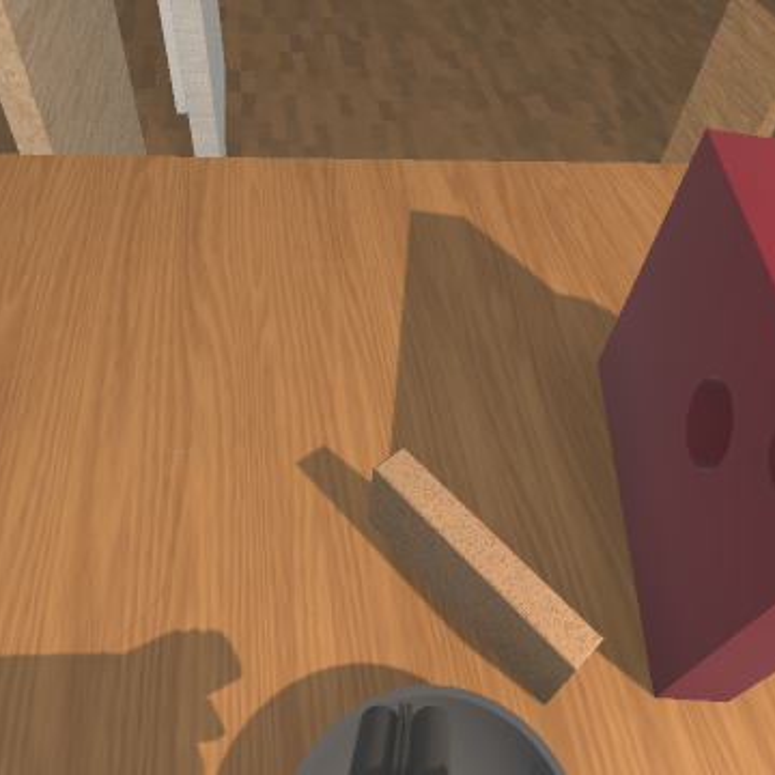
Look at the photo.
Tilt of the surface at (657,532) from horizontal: 90°
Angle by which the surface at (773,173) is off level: 0°
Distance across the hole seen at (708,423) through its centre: 31 mm
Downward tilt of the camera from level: 50°
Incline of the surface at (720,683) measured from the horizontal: 90°
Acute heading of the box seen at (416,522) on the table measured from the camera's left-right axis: 49°
